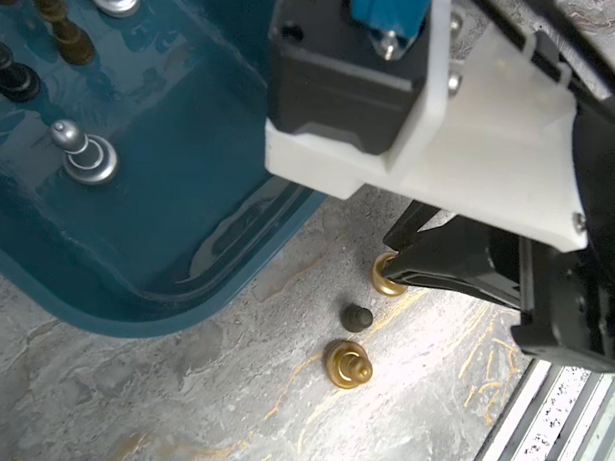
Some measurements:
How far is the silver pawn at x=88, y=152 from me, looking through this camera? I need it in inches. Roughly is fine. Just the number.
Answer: 8
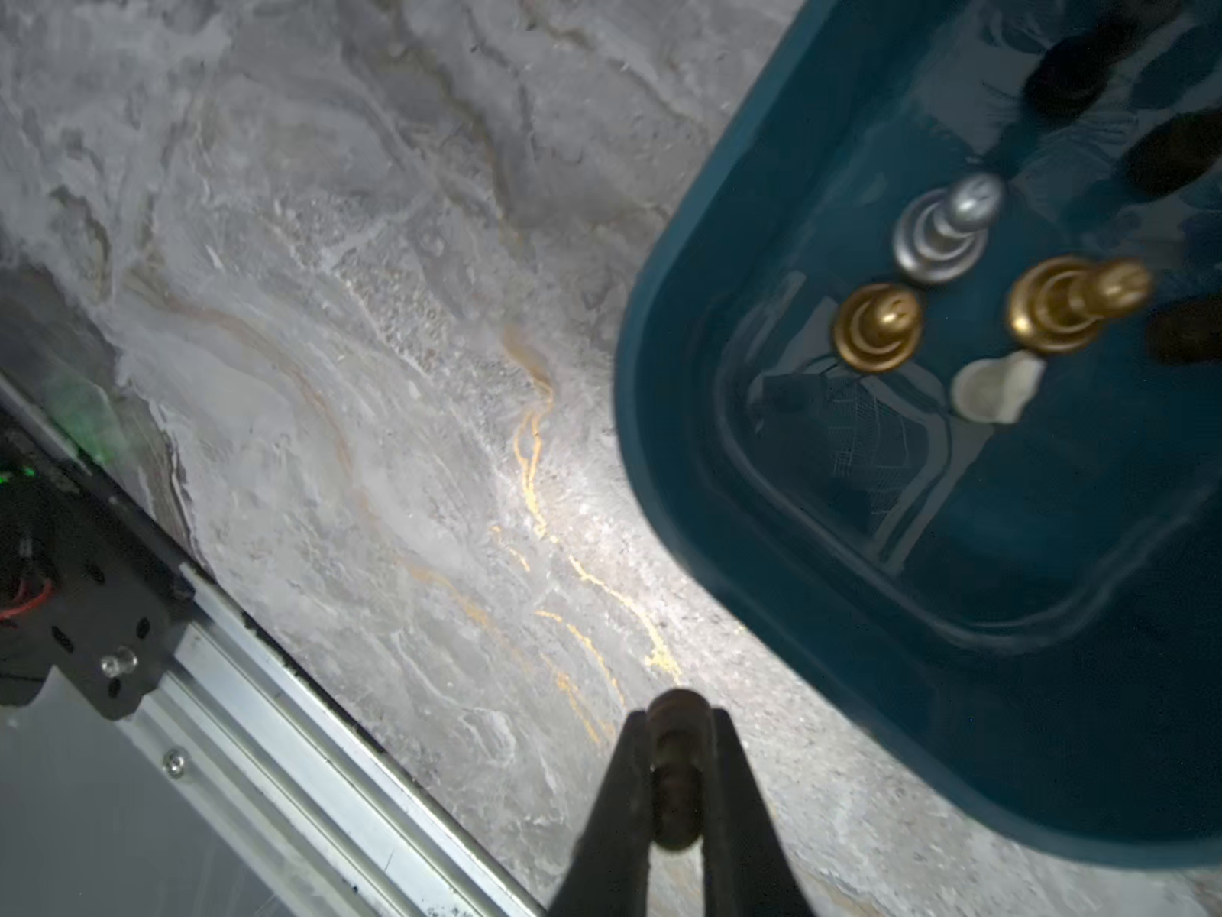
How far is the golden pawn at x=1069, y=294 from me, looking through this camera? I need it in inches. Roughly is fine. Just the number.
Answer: 5
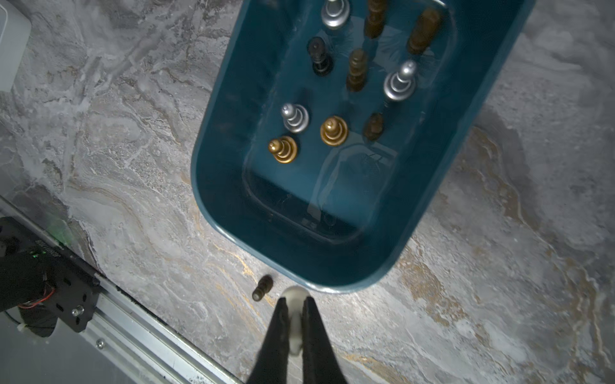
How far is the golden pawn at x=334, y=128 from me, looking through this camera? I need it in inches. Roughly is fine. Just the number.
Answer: 7
